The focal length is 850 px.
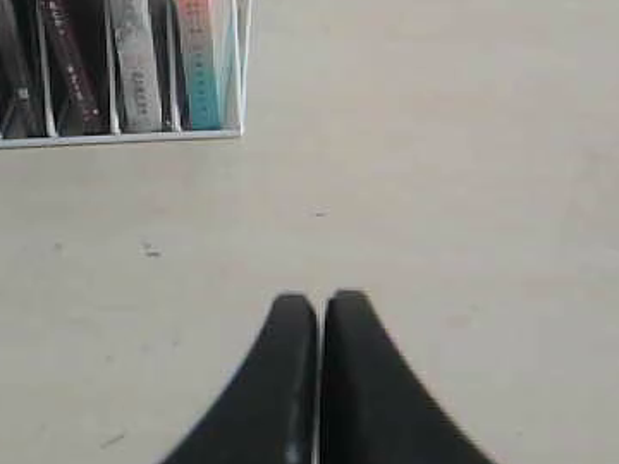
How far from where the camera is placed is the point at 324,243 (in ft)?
1.280

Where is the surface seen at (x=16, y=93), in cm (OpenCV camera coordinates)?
(-15.0, -7.1, 43.5)

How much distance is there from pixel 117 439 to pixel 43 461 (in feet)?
0.084

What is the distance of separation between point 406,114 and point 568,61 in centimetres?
11.1

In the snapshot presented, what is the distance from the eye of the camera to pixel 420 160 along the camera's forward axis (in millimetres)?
431

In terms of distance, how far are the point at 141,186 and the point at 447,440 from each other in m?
0.358

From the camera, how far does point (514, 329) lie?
0.349m

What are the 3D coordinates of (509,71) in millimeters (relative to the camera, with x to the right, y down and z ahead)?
(118, -94, 488)

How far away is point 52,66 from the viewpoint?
0.440 m

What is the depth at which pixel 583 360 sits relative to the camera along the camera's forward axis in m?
0.336

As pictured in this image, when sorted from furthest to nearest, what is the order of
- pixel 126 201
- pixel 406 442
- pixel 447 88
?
pixel 447 88
pixel 126 201
pixel 406 442

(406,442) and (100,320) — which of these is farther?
(100,320)

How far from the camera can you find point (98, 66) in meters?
0.443

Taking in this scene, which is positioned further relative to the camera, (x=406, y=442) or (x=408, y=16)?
(x=408, y=16)

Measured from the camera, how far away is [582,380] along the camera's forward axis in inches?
12.96

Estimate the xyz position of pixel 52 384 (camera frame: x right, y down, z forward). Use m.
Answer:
(-0.098, 0.057, 0.339)

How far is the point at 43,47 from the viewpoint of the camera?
0.430 meters

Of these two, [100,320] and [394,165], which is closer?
[100,320]

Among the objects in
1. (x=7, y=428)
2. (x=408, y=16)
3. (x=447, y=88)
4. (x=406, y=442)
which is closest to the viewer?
(x=406, y=442)

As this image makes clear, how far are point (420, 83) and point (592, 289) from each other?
0.173 m

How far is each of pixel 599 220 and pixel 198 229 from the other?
18.6 cm

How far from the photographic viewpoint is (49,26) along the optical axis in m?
0.414

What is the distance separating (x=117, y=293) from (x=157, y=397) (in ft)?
0.197
